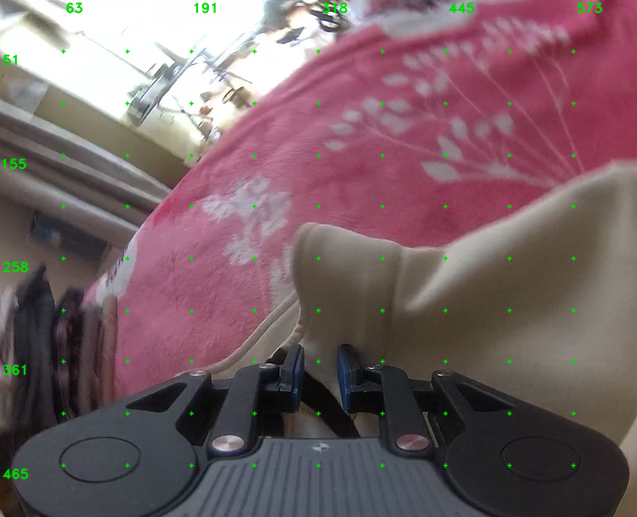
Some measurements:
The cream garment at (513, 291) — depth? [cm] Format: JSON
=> {"answer_cm": 10.3}
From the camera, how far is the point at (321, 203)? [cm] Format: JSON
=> {"answer_cm": 20.5}
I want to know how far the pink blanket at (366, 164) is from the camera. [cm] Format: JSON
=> {"answer_cm": 19.4}
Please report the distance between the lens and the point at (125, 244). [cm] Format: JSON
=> {"answer_cm": 116.3}
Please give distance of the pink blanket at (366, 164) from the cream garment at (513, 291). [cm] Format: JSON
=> {"answer_cm": 12.3}
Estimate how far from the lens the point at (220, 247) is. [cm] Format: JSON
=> {"answer_cm": 25.9}
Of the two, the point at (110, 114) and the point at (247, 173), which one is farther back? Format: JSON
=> {"answer": "point at (110, 114)"}
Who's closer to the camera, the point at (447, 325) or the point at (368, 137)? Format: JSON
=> {"answer": "point at (447, 325)"}
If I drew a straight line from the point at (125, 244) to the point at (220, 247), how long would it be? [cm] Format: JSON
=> {"answer_cm": 116.6}
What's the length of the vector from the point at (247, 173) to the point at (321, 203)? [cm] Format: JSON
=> {"answer_cm": 10.5}
